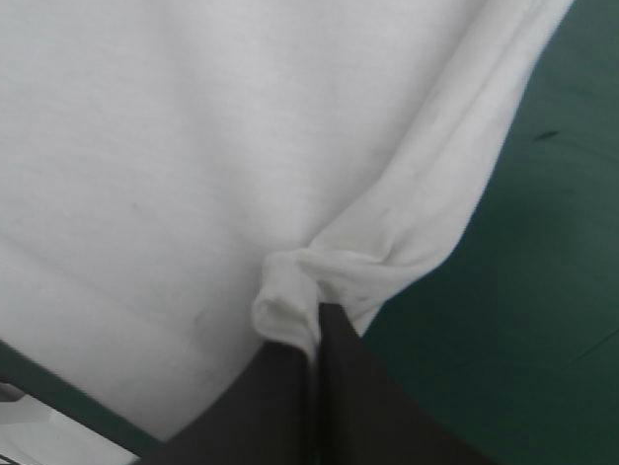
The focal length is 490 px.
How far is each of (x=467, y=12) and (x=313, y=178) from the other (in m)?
0.06

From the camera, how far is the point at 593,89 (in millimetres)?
124

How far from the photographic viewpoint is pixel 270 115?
13.9 cm

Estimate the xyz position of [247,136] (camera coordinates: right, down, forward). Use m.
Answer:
(-0.018, -0.028, 0.141)

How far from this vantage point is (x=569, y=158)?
0.428 ft

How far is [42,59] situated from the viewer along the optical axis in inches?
5.75

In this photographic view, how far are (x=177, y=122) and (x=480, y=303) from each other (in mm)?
106

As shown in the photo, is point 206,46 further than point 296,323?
Yes

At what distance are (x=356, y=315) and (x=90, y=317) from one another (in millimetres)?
97

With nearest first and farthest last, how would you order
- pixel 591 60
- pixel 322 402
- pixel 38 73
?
pixel 322 402 → pixel 591 60 → pixel 38 73

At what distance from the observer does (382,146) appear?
5.37 inches

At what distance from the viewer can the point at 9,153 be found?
0.519 ft

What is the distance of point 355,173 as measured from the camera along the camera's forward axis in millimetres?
140

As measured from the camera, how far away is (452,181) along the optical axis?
0.13 metres

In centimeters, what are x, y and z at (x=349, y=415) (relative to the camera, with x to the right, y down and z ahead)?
(0.6, 2.7, 7.5)

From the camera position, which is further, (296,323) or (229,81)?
(229,81)

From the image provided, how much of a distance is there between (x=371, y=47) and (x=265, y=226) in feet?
0.20

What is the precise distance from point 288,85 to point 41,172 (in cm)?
8.7

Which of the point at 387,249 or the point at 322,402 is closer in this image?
the point at 322,402

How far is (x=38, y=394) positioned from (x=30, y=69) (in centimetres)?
12.4

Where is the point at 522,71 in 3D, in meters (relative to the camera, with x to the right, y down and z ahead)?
(0.053, -0.040, 0.121)

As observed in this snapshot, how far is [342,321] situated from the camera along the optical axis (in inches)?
4.27

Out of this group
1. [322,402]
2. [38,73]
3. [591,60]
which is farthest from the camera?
[38,73]
